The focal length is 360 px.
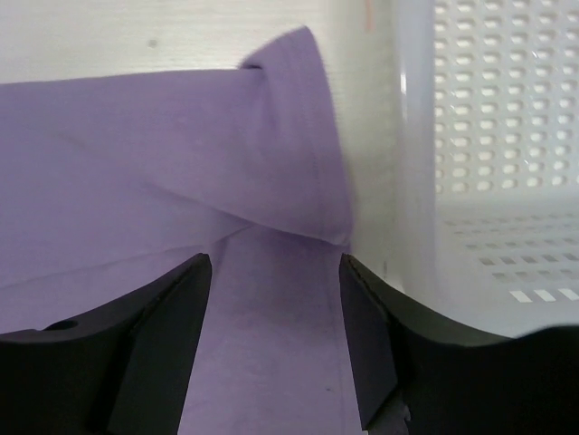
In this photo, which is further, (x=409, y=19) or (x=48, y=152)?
(x=48, y=152)

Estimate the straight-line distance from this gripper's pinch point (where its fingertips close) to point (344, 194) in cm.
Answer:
9.4

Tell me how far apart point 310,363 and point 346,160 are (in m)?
0.144

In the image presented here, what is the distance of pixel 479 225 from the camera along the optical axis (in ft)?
0.674

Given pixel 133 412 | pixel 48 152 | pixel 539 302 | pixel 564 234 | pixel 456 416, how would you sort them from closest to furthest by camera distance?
pixel 456 416 → pixel 133 412 → pixel 539 302 → pixel 564 234 → pixel 48 152

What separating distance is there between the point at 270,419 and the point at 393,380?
0.725 ft

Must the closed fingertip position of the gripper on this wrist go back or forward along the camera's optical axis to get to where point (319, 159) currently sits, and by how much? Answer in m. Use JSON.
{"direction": "forward", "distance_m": 0.073}

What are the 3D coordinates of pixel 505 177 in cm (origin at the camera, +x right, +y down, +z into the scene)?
(13.6, -2.9, 22.2)

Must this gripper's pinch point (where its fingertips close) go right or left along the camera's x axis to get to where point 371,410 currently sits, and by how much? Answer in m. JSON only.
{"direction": "right", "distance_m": 0.028}

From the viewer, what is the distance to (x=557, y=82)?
21.0 centimetres

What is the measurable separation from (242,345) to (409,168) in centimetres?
17.7

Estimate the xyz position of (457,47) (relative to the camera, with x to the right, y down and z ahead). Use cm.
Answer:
(9.8, -10.3, 20.5)

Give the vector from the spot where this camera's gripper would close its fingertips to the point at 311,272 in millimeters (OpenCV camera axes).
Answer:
(21, 16, 88)

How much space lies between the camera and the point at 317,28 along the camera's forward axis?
0.206m

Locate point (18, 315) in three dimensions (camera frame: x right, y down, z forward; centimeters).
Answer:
(-18.6, 6.4, 24.0)

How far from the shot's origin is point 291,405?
0.260 meters

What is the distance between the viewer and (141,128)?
21.5 centimetres

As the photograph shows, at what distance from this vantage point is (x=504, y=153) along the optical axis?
21.9 cm

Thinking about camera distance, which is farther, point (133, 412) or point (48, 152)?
point (48, 152)

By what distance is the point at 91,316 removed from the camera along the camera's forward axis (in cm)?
8.1

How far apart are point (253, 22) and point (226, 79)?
3.6cm

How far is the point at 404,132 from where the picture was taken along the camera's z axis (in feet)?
0.422

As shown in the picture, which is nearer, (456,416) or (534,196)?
(456,416)

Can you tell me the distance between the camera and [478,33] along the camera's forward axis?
0.204 meters

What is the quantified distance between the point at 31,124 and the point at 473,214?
0.276 meters

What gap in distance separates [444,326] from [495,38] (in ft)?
0.668

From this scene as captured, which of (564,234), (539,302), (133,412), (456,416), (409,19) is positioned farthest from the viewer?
(564,234)
